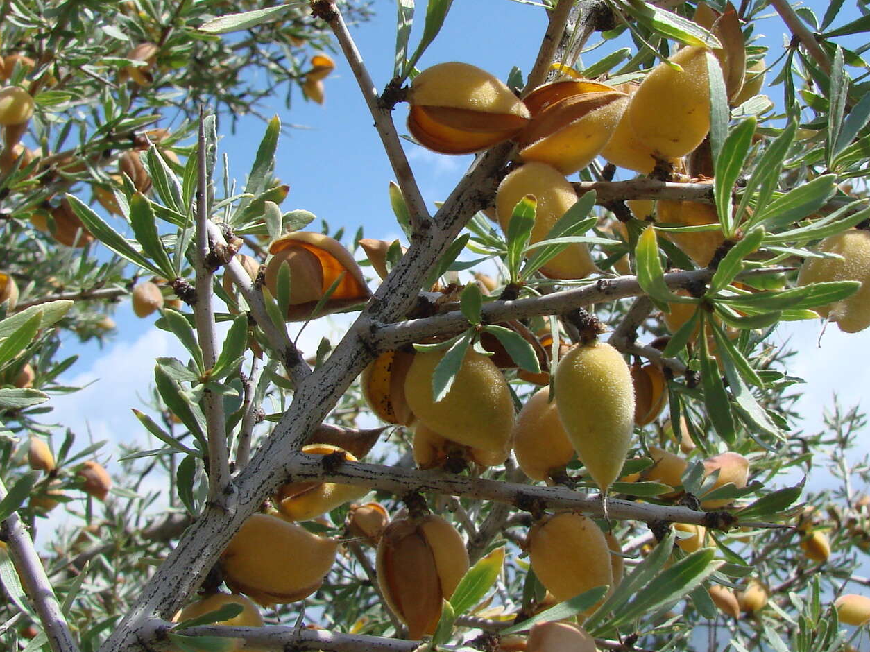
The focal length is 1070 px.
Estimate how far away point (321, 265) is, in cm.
22.1
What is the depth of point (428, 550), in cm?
20.3
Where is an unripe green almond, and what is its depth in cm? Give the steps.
Pixel: (596, 408)
Edges: (588, 342), (606, 489)
Size in pixels = sqrt((606 - 588)**2 + (489 - 342)**2) = 148 px
Real size ~ 2.5 cm
Distance from the camera = focal length * real size / size in pixels = 1070 * 2.5 / 148 = 18.1 cm
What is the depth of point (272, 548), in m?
0.20
